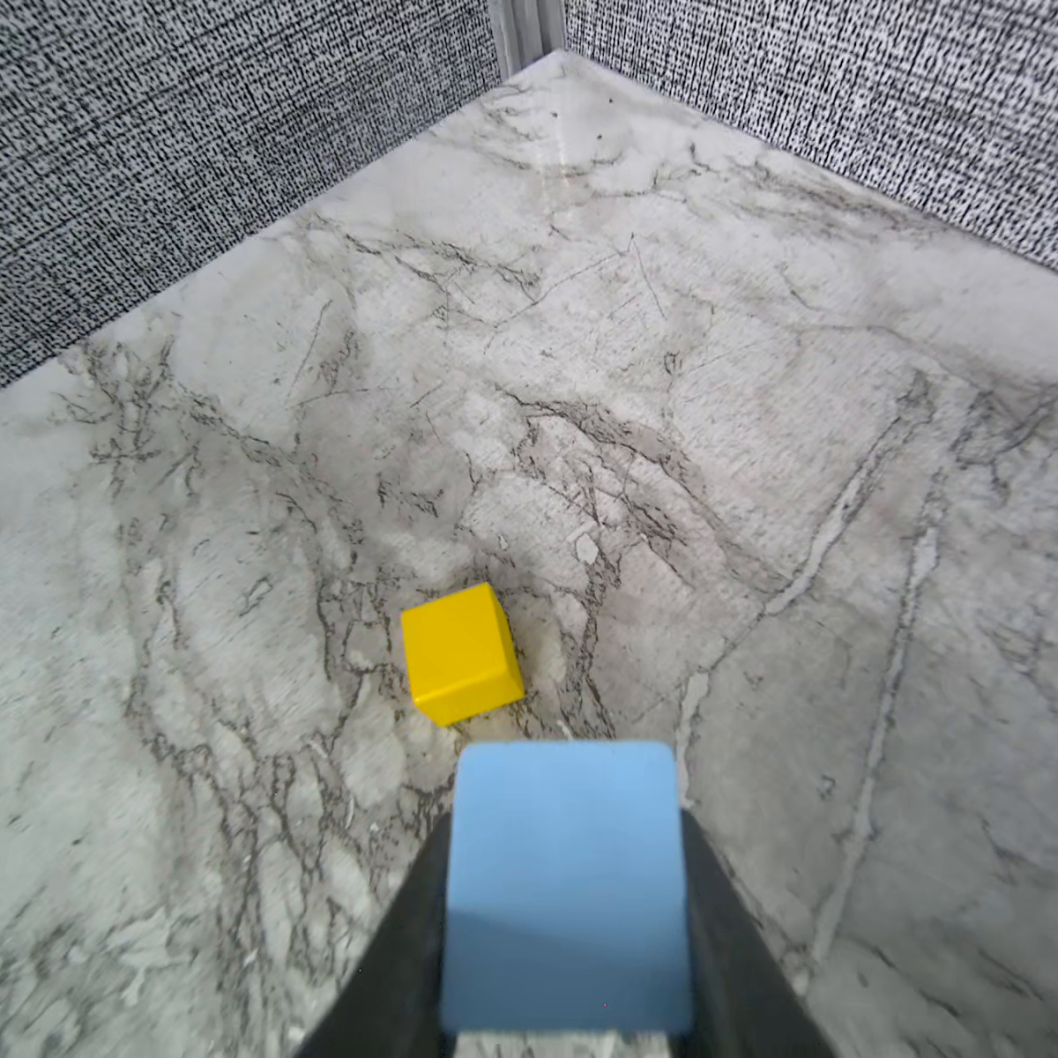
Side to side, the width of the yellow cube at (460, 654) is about 3.5 cm.
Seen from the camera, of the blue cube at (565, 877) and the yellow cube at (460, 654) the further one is the yellow cube.
